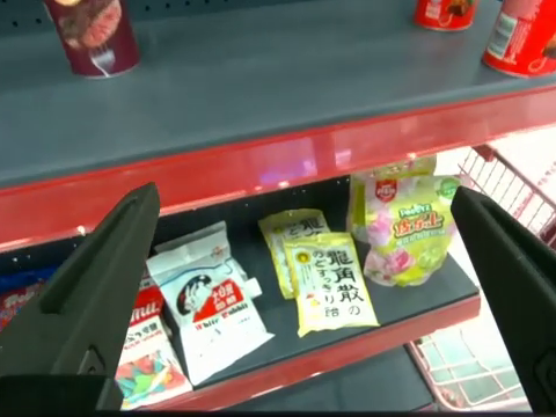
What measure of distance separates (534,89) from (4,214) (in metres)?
0.441

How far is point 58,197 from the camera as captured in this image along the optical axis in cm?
25.9

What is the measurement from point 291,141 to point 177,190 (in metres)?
0.092

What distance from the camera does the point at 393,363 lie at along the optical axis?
0.968m

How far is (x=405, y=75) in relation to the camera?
0.350 m

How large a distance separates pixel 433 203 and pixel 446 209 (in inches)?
0.98

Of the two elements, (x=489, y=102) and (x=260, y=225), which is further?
(x=260, y=225)

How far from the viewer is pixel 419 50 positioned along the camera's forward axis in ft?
1.295

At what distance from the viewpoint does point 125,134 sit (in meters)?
0.287

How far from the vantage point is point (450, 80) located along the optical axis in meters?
0.342

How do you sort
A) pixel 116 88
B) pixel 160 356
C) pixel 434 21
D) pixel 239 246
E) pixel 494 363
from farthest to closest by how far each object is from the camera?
pixel 494 363, pixel 239 246, pixel 160 356, pixel 434 21, pixel 116 88

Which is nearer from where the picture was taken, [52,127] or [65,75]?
[52,127]

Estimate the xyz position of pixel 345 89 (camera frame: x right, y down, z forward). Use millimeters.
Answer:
(59, -103, 331)

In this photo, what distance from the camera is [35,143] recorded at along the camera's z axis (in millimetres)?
284

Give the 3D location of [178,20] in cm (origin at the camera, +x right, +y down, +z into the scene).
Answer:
(-12.5, -23.7, 48.2)

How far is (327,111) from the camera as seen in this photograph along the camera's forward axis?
0.995ft

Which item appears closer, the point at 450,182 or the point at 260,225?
the point at 450,182

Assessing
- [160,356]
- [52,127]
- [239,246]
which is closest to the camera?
[52,127]

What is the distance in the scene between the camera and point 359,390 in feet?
3.035

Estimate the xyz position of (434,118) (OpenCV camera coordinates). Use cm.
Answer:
(13.3, -7.6, 32.1)

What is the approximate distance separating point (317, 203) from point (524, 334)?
2.347 feet

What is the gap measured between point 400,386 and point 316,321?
1.591ft

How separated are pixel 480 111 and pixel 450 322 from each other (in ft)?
1.494
